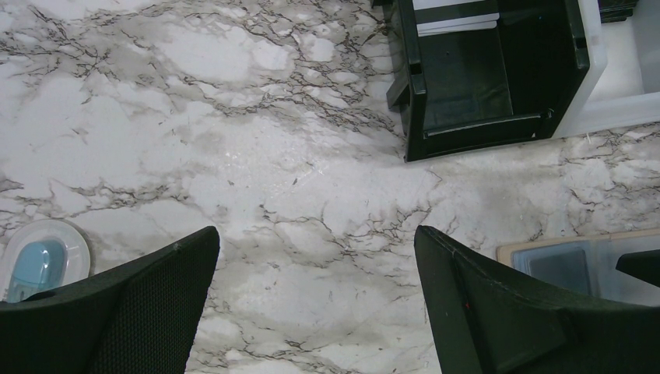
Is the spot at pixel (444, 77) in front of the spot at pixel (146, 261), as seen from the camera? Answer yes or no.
no
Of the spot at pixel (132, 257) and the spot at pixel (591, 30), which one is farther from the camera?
the spot at pixel (132, 257)
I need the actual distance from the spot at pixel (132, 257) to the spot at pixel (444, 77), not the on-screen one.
314 millimetres
